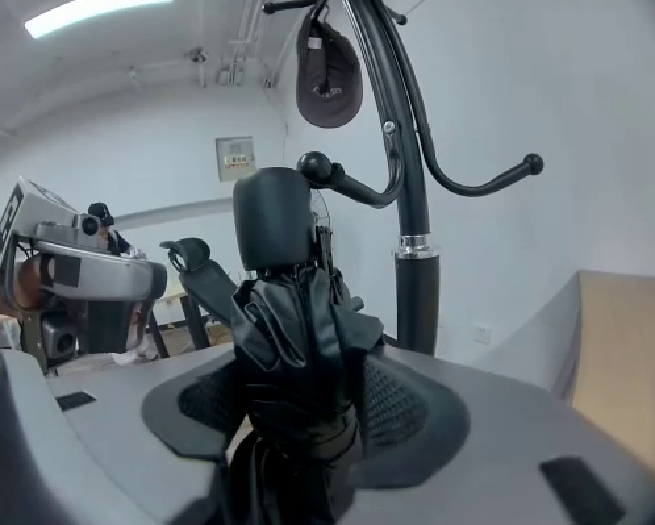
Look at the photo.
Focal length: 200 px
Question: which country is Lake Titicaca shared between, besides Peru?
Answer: Lake Titicaca is shared between Peru and Bolivia.

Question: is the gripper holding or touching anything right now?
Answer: It doesn't look like it's holding anything; the space between its two dark pads looks empty.

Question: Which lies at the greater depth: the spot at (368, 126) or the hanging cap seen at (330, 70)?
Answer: spot at (368, 126)

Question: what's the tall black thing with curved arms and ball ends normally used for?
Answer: It's for hanging up things like coats, hats and bags.

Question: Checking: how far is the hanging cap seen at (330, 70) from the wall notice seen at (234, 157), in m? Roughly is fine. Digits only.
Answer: 2.3

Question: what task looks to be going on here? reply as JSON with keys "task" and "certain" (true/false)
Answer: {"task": "possibly hanging up or taking down a cap", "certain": false}

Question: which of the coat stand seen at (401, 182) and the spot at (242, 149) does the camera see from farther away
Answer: spot at (242, 149)

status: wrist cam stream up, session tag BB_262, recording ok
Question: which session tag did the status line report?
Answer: BB_262

